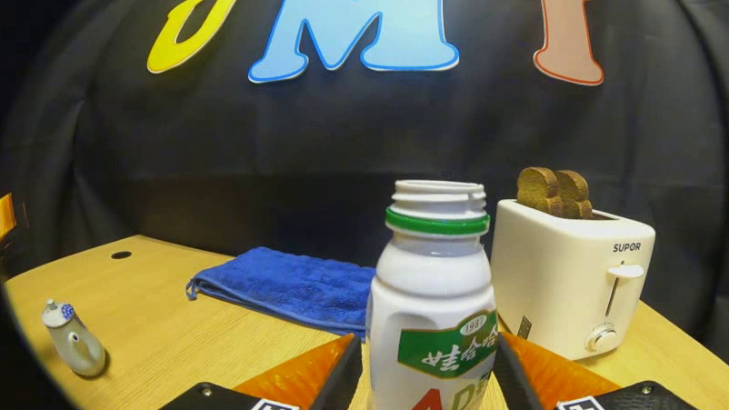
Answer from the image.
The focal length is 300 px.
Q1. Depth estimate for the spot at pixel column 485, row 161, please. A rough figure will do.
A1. 15 in

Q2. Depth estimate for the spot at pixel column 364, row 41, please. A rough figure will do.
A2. 15 in

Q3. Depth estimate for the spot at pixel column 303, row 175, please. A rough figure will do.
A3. 18 in

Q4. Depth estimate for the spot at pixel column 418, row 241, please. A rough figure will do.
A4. 4 in

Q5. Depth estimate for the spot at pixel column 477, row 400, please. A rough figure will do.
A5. 4 in

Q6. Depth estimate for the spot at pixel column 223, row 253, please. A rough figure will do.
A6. 22 in

